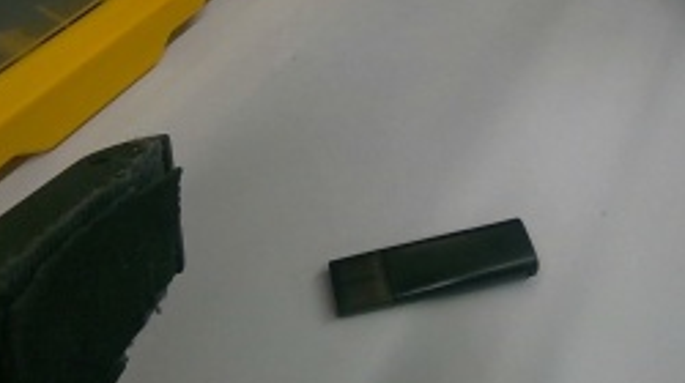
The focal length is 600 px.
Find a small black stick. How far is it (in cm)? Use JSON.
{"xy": [434, 269], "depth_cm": 17.3}
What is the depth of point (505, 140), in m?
0.217
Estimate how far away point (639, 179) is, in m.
0.213
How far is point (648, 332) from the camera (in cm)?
17.7
